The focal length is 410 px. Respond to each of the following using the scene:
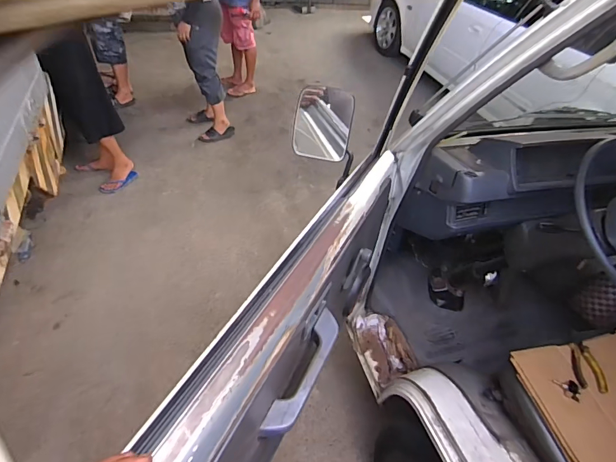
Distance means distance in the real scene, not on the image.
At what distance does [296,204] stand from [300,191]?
0.474 ft

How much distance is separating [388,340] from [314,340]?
2.612ft

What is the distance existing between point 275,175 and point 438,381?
1896 millimetres

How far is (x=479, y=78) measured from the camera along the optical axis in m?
0.877

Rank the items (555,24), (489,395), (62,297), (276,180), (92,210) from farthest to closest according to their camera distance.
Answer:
(276,180), (92,210), (62,297), (489,395), (555,24)

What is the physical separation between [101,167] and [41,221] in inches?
19.64

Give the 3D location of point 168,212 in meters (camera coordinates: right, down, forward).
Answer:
(-0.826, -0.108, 2.405)

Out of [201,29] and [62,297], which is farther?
[201,29]

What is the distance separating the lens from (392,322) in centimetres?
151.7

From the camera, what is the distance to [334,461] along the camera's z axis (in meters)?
1.548

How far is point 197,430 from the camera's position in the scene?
412 mm

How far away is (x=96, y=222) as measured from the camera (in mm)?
2337

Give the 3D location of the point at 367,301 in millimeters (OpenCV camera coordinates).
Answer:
(223, 264, 1521)

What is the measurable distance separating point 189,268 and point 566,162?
168.2 cm

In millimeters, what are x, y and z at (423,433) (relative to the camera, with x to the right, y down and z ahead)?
(285, 501, 1009)

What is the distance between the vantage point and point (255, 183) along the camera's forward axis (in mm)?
2659

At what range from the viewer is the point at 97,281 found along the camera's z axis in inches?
79.34

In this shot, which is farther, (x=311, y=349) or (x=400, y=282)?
(x=400, y=282)

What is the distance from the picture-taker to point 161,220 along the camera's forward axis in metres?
2.351

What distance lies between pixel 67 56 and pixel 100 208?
846 millimetres

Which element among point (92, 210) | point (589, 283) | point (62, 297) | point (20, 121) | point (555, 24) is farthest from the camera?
point (92, 210)

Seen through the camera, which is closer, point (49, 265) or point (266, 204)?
point (49, 265)

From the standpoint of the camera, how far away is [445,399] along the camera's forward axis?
40.47 inches
